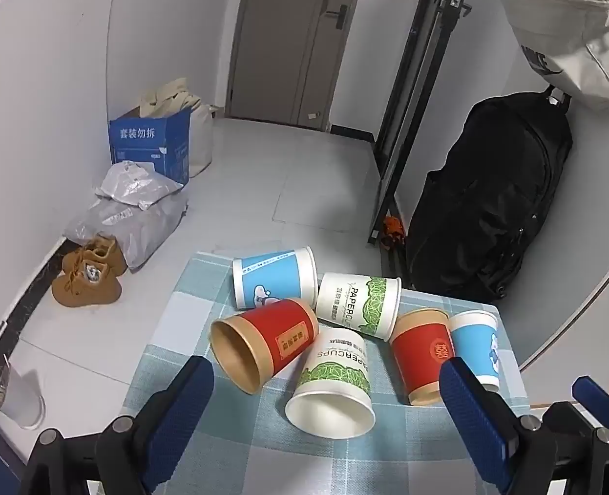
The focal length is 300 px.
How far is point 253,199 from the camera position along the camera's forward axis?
1270 mm

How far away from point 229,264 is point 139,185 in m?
0.80

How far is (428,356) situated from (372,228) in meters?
0.90

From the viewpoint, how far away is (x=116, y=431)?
0.196 feet

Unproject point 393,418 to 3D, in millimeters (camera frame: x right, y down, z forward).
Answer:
(81, 155, 234)

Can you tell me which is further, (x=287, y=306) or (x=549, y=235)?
(x=549, y=235)

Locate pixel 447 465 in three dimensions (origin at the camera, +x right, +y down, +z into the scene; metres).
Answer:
(0.127, 0.193, 0.194)

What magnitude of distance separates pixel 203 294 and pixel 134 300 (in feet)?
1.97

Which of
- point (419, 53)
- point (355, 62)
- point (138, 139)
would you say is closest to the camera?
point (138, 139)

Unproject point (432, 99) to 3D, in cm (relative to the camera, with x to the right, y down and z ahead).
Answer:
(48.5, -59.7, 100.6)

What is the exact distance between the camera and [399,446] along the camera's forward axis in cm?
21.1

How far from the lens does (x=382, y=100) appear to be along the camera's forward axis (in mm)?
2029

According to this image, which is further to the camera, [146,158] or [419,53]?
[419,53]

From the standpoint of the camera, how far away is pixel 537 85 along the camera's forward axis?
415mm

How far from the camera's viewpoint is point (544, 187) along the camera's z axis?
328mm

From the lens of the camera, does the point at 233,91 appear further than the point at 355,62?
Yes

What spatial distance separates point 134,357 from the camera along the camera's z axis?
2.081 feet

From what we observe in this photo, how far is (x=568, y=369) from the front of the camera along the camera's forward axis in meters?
0.39

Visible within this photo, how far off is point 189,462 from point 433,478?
206 mm

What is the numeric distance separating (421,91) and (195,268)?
805 mm

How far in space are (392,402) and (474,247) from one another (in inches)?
12.10

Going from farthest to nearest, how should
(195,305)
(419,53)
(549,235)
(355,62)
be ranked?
(355,62), (419,53), (549,235), (195,305)

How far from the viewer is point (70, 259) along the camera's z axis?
72.8 cm
